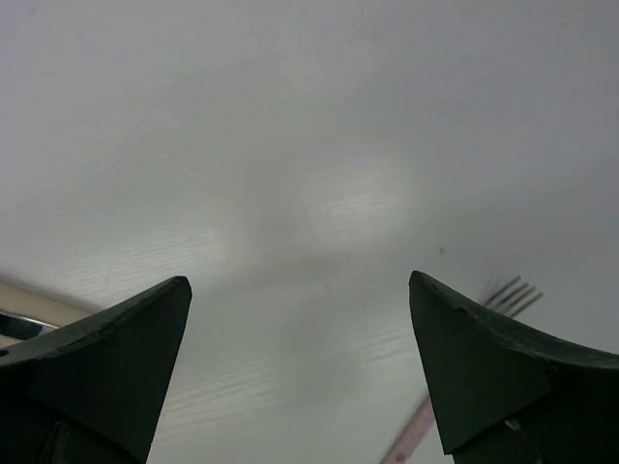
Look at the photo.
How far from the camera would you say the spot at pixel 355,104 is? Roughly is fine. Looking through the camera, the spot at pixel 355,104 is about 29 centimeters away.
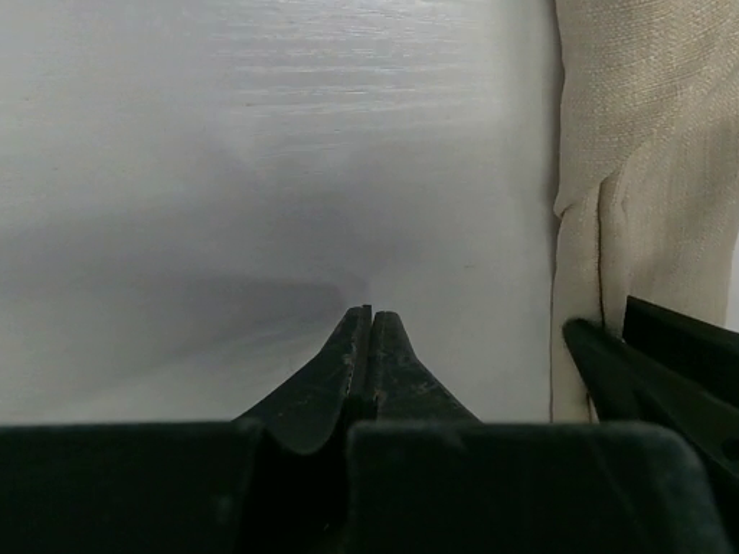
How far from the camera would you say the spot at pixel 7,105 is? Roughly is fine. Looking through the camera, the spot at pixel 7,105 is about 11 centimeters away.
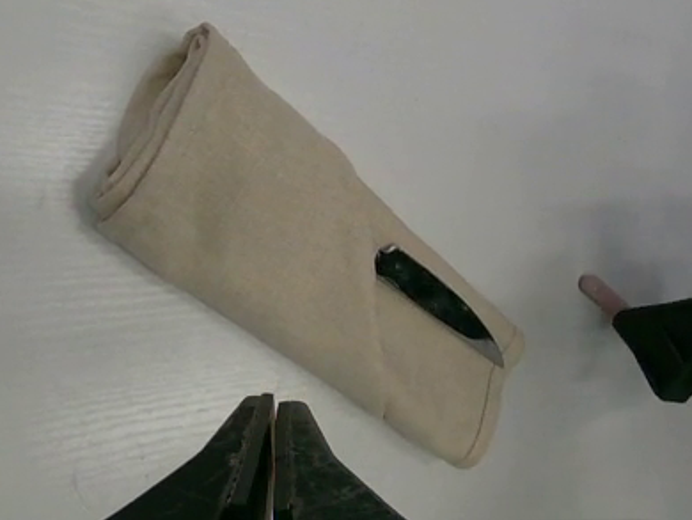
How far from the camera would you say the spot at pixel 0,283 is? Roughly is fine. Looking through the camera, the spot at pixel 0,283 is about 25 centimeters away.
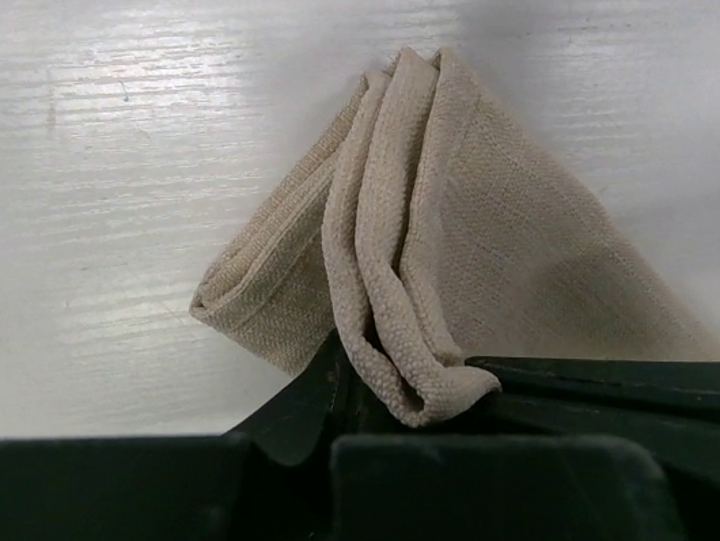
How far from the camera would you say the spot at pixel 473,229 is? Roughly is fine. Looking through the camera, the spot at pixel 473,229 is about 13 centimeters away.
